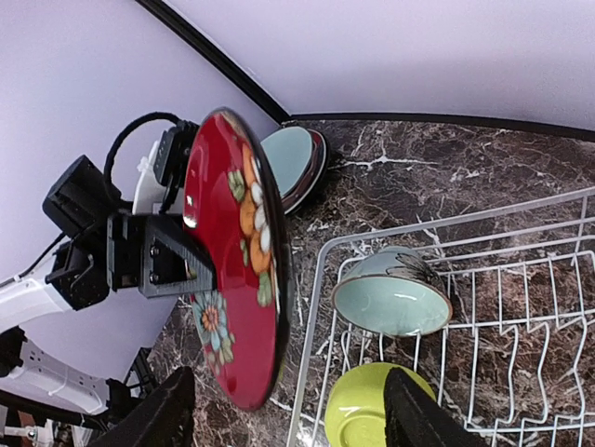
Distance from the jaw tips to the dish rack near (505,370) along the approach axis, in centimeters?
10.3 cm
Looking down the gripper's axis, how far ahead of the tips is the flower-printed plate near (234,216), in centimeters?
7.9 cm
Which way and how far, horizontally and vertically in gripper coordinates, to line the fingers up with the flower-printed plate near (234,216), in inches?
Left: 1.1 in / up: 0.9 in
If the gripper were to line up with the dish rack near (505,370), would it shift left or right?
Right
